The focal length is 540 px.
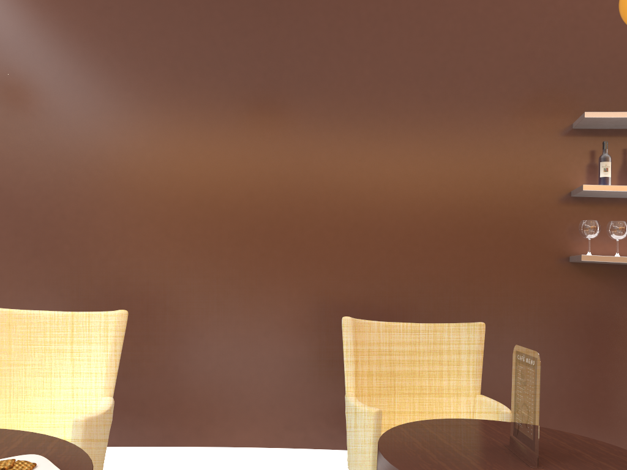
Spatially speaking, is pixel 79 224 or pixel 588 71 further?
pixel 588 71

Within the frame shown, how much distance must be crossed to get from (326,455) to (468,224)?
177 cm

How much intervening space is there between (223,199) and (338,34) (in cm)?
135

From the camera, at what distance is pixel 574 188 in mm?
3496

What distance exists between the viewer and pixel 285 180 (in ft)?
11.6

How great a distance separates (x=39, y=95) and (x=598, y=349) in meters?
3.78

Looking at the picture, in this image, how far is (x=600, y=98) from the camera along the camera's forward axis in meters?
3.51

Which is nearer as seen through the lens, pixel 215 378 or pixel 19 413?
pixel 19 413

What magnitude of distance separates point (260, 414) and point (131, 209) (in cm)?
151

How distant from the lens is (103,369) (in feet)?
7.19

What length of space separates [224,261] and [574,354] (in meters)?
2.29

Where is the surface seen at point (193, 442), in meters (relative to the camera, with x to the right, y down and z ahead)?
(-0.74, 1.28, 3.35)

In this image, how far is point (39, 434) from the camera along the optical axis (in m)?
1.64

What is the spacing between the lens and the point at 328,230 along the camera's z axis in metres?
3.54

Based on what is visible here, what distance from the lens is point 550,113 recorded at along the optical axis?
140 inches

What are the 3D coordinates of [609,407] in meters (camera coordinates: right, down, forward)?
(1.83, 1.07, 3.36)

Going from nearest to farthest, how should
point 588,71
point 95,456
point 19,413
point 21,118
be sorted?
point 95,456 → point 19,413 → point 21,118 → point 588,71

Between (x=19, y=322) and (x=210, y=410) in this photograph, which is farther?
(x=210, y=410)

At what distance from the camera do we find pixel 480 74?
3.62 meters

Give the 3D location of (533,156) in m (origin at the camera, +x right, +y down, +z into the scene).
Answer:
(1.44, -0.51, 3.55)

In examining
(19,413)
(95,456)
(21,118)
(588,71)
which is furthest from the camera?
(588,71)

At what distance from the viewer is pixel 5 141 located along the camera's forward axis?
3.23 metres

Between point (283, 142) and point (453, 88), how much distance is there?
1194 millimetres
